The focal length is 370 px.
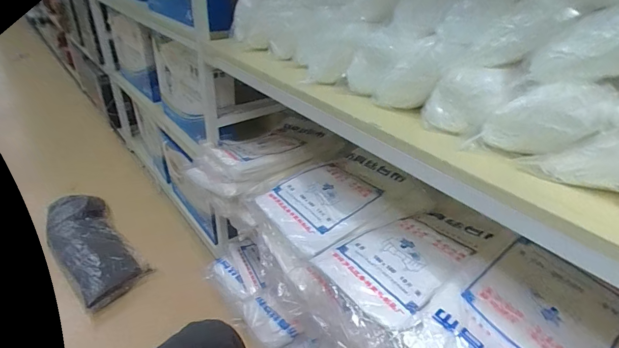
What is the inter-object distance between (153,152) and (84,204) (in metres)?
0.415

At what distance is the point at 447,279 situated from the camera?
1.955ft

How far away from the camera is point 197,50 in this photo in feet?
3.076

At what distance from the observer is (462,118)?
47.8 cm

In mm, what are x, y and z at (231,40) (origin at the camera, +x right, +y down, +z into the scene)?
(-182, -311, 850)

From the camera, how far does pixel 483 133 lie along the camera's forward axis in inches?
17.91

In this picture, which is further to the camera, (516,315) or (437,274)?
(437,274)

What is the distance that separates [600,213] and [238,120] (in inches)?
33.15

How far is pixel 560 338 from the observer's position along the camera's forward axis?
1.708ft

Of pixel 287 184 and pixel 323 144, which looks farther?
pixel 323 144

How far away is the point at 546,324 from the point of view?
53.5cm

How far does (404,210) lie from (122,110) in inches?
68.49

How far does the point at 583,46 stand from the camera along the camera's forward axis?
365mm

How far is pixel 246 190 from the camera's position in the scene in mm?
879

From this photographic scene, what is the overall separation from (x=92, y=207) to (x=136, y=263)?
1.279 ft

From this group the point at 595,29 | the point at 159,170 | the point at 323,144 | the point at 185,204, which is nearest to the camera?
the point at 595,29

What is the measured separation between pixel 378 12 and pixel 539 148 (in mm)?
309

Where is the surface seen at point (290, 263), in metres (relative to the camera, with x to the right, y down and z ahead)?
(-0.039, 0.183, 0.746)

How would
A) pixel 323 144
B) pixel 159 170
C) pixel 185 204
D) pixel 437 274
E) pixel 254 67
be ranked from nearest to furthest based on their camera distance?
pixel 437 274 → pixel 254 67 → pixel 323 144 → pixel 185 204 → pixel 159 170

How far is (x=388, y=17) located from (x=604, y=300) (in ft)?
1.767

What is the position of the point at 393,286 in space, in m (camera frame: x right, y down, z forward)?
(0.137, 0.184, 0.600)

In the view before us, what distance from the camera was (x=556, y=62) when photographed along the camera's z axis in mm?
391

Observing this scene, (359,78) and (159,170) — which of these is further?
(159,170)
